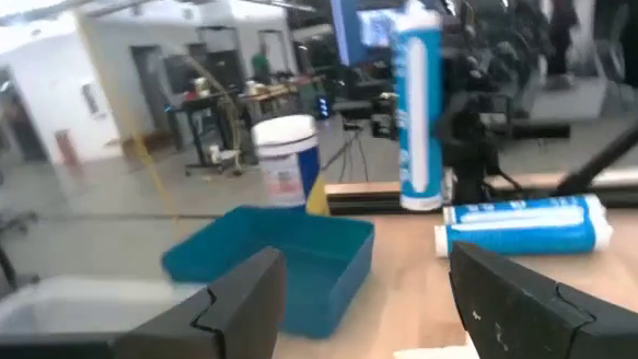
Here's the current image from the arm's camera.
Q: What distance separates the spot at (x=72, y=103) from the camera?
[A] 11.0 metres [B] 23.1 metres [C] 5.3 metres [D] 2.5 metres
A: [C] 5.3 metres
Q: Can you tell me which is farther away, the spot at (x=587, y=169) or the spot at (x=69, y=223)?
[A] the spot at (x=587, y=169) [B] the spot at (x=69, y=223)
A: [B] the spot at (x=69, y=223)
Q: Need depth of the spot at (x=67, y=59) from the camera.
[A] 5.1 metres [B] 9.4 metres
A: [A] 5.1 metres
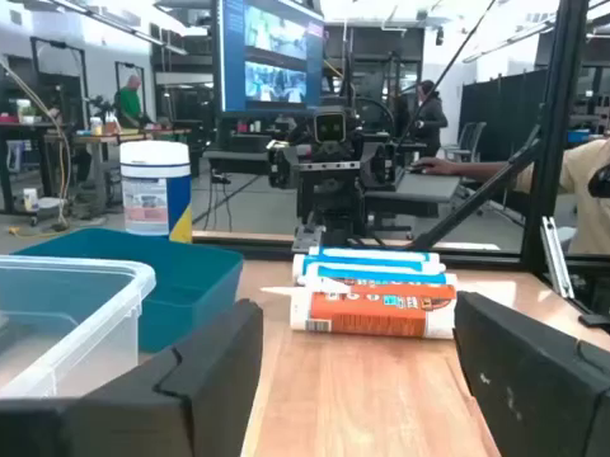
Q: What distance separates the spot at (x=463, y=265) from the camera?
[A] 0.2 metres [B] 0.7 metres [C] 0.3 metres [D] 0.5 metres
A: [B] 0.7 metres
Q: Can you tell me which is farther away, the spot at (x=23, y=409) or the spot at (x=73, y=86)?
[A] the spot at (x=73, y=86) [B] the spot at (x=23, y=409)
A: [A] the spot at (x=73, y=86)
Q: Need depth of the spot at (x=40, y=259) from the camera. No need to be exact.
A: 0.3 metres
